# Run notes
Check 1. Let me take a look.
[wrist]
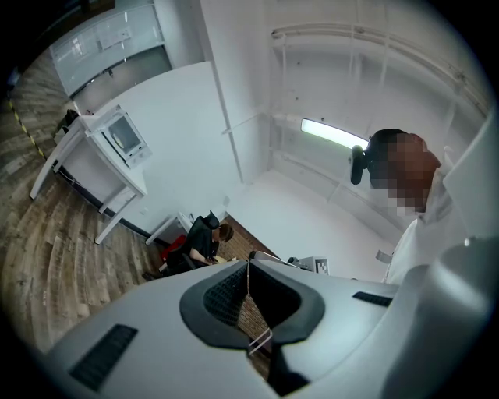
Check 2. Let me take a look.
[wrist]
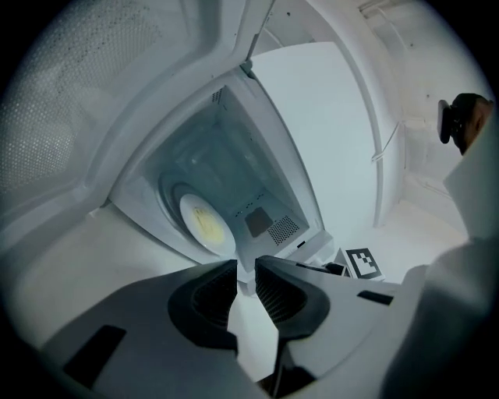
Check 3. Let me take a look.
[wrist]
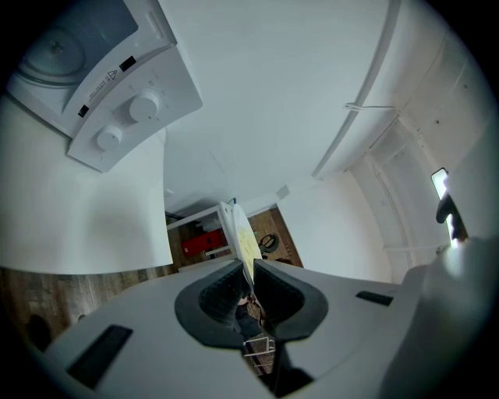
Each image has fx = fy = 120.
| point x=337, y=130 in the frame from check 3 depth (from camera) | 0.94 metres. |
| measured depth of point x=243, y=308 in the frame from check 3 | 0.80 metres. |
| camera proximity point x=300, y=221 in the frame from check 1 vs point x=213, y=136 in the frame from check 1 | Point x=213, y=136 in the frame from check 1. |
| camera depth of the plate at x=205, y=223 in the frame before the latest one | 0.23 metres. |
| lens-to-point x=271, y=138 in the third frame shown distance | 0.84 metres. |
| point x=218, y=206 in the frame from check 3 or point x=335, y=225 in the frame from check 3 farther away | Point x=335, y=225 in the frame from check 3. |
